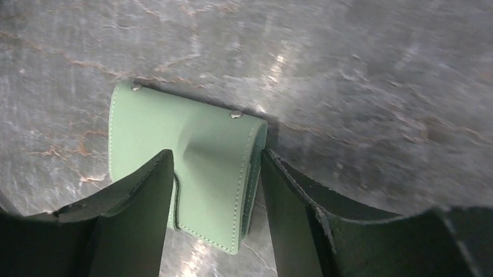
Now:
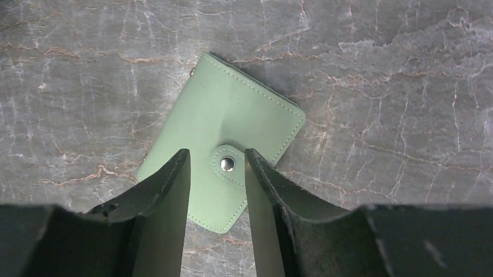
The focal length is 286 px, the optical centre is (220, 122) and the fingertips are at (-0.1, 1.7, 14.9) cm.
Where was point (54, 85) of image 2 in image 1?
[28, 72]
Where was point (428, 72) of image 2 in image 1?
[311, 129]
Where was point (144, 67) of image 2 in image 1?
[79, 68]
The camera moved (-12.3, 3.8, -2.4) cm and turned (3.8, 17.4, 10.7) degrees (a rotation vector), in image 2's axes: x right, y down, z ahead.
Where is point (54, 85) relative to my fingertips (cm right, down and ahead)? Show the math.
Same point in image 1: (28, 72)
Lens distortion: small
Corrected for the turn = (28, 72) rotated by (-3.8, -17.4, -10.7) degrees = (-141, 136)
Parallax in x = -141 - 54 = -195 px
Pixels from centre = -141 - 220 = -361 px
Depth = (focal length * move right - pixels from centre * move ahead) / parallax = (286 * (-12.3) - (-361) * (-2.4)) / (-195) = (-3517.8 - 866.4) / (-195) = -4384.2 / (-195) = 22.5 cm
Right of the camera = (x - centre x) * depth / focal length = (54 - 220) * 22.5 / 286 = -13.1 cm
Down from the camera = (y - centre y) * depth / focal length = (85 - 122) * 22.5 / 286 = -2.9 cm
Offset = (right, down, depth) - fingertips = (-13.1, -2.9, 22.5) - (-0.1, 1.7, 14.9) = (-13.0, -4.6, 7.6) cm
Is that point where the fingertips would close? no
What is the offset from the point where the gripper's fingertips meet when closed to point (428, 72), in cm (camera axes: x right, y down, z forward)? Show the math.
Same point in image 1: (311, 129)
Lens distortion: small
Corrected for the turn = (311, 129) rotated by (-3.8, -17.4, -10.7) degrees = (223, 139)
Parallax in x = 223 - 428 = -205 px
Pixels from centre = 223 - 220 = 3 px
Depth = (focal length * move right - pixels from centre * move ahead) / parallax = (286 * (-12.3) - 3 * (-2.4)) / (-205) = (-3517.8 - (-7.2)) / (-205) = -3510.6 / (-205) = 17.1 cm
Right of the camera ~ 12.6 cm
Down from the camera ~ -3.0 cm
Offset = (right, down, depth) - fingertips = (12.6, -3.0, 17.1) - (-0.1, 1.7, 14.9) = (12.7, -4.7, 2.2) cm
Is that point where the fingertips would close? no
